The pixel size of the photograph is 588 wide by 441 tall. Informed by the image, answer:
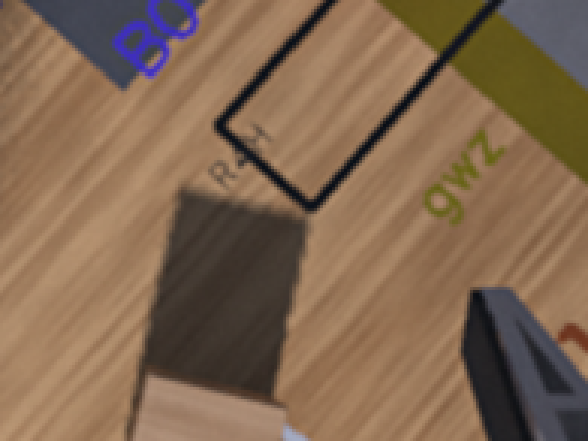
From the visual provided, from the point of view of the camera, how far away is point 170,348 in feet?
1.278

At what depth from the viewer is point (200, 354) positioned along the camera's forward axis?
1.281 ft

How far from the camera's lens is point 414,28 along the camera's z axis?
40.2 cm

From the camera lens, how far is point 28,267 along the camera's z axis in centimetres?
38.6

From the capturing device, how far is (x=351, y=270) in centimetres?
39.6

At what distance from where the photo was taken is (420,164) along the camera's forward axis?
400 mm
